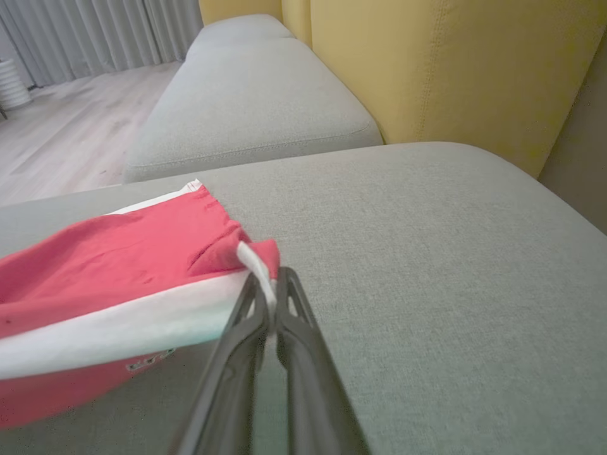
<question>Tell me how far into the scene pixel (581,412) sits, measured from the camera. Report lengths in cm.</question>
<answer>19.2 centimeters.</answer>
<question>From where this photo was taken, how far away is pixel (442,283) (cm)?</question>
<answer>27.1 centimeters.</answer>
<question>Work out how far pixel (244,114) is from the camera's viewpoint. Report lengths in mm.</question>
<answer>676 millimeters.</answer>
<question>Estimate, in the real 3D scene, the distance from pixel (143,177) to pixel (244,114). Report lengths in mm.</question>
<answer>250 millimeters.</answer>
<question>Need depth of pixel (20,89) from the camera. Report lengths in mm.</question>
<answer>2536 millimeters.</answer>
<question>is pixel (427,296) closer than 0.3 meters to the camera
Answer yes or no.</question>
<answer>Yes.</answer>
